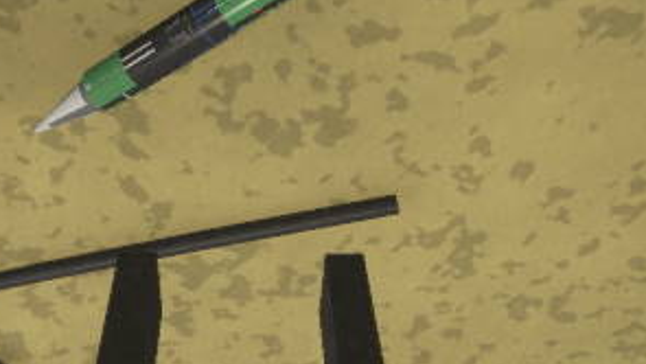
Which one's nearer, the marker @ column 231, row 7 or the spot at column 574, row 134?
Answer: marker @ column 231, row 7
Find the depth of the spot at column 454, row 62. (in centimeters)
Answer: 20.3
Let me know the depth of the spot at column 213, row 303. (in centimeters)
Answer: 26.4
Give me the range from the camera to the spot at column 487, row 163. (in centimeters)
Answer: 23.0
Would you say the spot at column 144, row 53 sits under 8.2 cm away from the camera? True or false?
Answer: false
